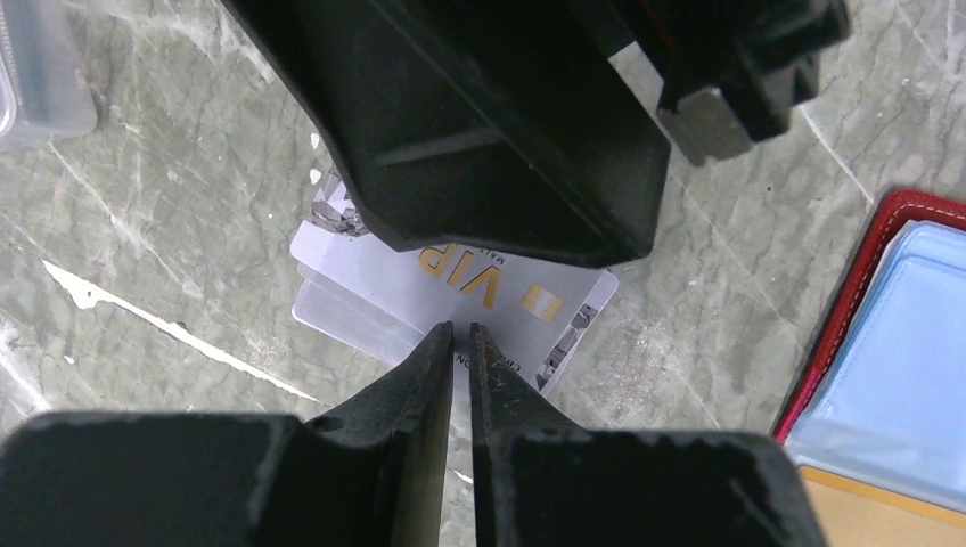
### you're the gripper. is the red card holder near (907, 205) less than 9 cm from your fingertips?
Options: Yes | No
No

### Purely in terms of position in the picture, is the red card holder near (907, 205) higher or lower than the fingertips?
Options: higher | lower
higher

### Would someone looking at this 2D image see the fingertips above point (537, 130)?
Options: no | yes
no

